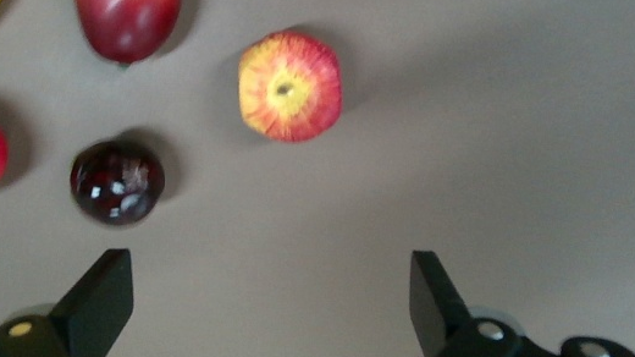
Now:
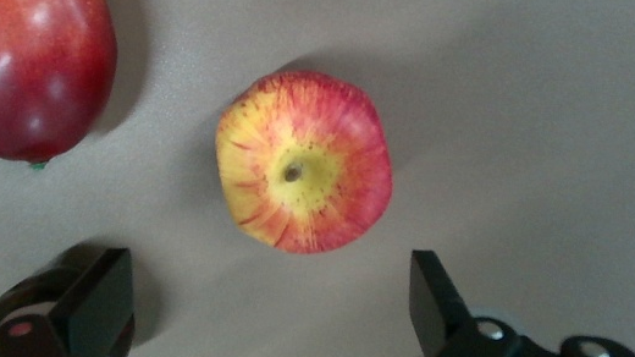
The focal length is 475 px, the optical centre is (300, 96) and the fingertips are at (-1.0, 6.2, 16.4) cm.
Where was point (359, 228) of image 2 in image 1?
[317, 129]
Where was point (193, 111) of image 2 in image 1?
[222, 49]
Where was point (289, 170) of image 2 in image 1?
[281, 88]
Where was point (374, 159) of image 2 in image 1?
[331, 89]
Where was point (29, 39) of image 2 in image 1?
out of view
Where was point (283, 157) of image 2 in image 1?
[278, 79]
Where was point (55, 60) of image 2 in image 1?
[147, 2]
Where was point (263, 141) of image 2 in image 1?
[268, 68]
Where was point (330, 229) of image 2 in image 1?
[300, 127]
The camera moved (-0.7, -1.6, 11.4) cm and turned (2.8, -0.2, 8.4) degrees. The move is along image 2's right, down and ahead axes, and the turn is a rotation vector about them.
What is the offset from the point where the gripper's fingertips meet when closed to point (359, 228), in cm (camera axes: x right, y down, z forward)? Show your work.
Match in image 1: (317, 129)
Lens distortion: small
Corrected for the turn = (317, 129) rotated by (-2.8, 0.2, -8.4) degrees = (325, 149)
Parallax in y = 149 - 228 = -79 px
Pixels from centre = 149 - 96 = 53 px
Depth = (focal length * move down - pixels from centre * move ahead) / parallax = (475 * (-1.6) - 53 * 11.4) / (-79) = (-760 - 604.2) / (-79) = -1364.2 / (-79) = 17.3 cm
Right of the camera = (x - centre x) * depth / focal length = (359 - 300) * 17.3 / 475 = 2.1 cm
Down from the camera = (y - centre y) * depth / focal length = (228 - 96) * 17.3 / 475 = 4.8 cm
Offset = (right, down, depth) - fingertips = (2.1, 4.8, 17.3) - (-1.0, 6.2, 16.4) = (3.1, -1.4, 0.9) cm
Between the fingers? maybe
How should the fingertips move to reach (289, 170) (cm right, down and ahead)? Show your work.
Match in image 1: (281, 88)
Lens distortion: small
Corrected for the turn = (281, 88) rotated by (-2.8, 0.2, -8.4) degrees = (283, 114)
Parallax in y = 114 - 170 = -56 px
Pixels from centre = 114 - 96 = 18 px
Depth = (focal length * move down - pixels from centre * move ahead) / parallax = (475 * (-1.6) - 18 * 11.4) / (-56) = (-760 - 205.2) / (-56) = -965.2 / (-56) = 17.2 cm
Right of the camera = (x - centre x) * depth / focal length = (289 - 300) * 17.2 / 475 = -0.4 cm
Down from the camera = (y - centre y) * depth / focal length = (170 - 96) * 17.2 / 475 = 2.7 cm
Offset = (right, down, depth) - fingertips = (-0.4, 2.7, 17.2) - (-1.0, 6.2, 16.4) = (0.6, -3.5, 0.8) cm
Between the fingers? no
